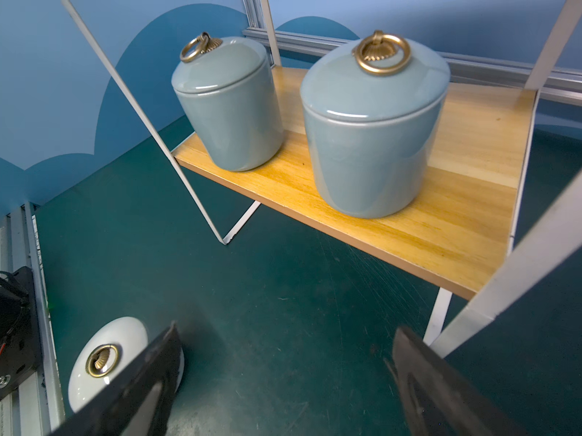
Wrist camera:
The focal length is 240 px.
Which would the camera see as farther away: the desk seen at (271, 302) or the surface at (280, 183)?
desk seen at (271, 302)
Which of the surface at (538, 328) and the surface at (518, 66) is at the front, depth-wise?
surface at (538, 328)
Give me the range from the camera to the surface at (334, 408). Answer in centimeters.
25.3
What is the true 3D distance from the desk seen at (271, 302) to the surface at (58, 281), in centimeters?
37.2
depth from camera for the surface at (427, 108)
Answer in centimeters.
11.3
